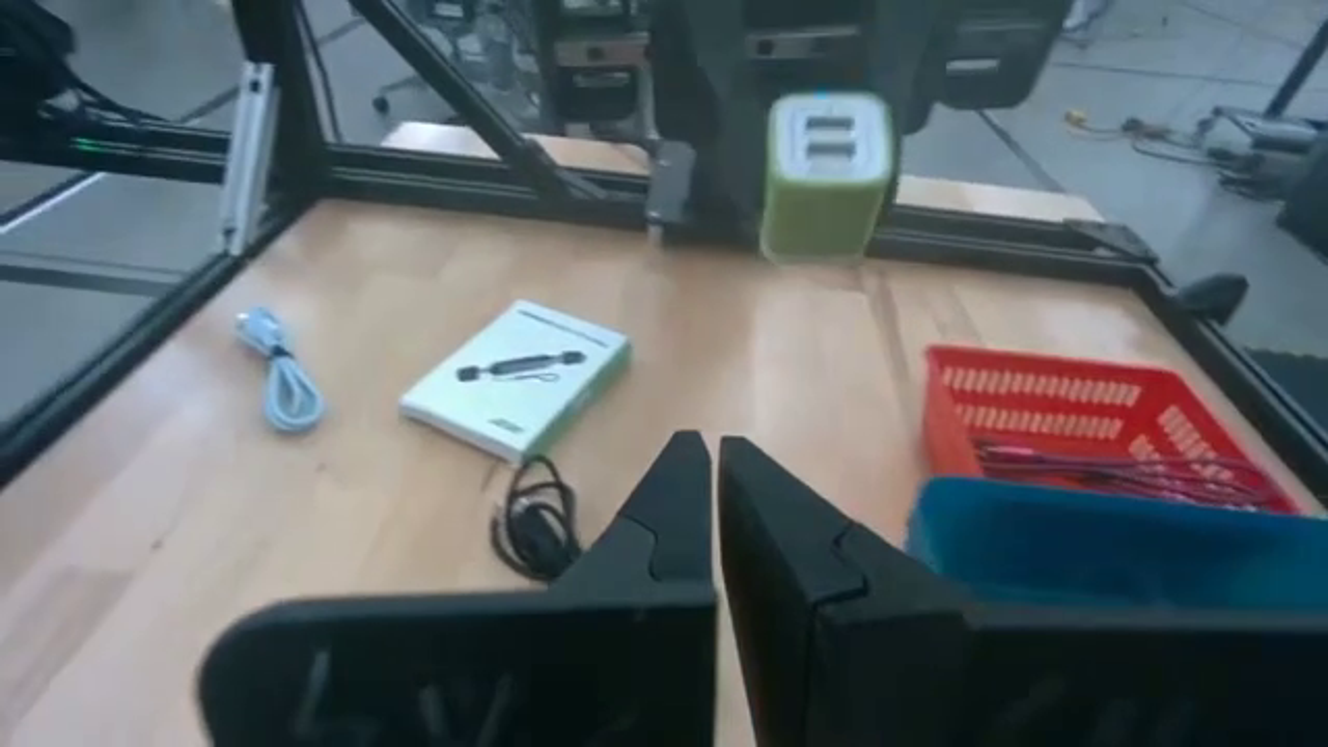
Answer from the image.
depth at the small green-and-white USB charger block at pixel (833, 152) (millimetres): 178
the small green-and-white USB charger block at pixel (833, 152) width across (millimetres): 33
